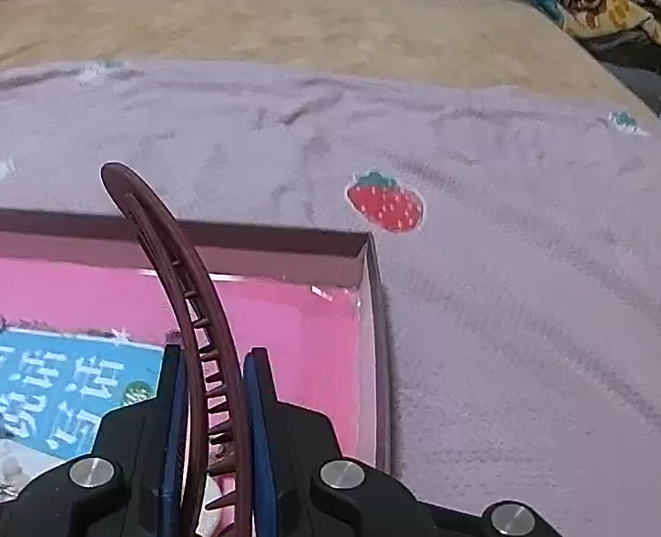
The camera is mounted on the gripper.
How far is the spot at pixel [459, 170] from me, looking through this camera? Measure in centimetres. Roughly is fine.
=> Approximately 43 centimetres
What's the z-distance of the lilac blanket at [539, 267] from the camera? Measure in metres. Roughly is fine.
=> Approximately 0.34 metres
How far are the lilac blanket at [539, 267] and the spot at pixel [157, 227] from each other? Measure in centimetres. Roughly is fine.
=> Approximately 29 centimetres
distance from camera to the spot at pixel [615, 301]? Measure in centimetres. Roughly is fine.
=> Approximately 32 centimetres
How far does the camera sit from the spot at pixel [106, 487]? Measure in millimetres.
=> Approximately 71 millimetres
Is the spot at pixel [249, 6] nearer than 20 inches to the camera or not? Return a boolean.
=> False
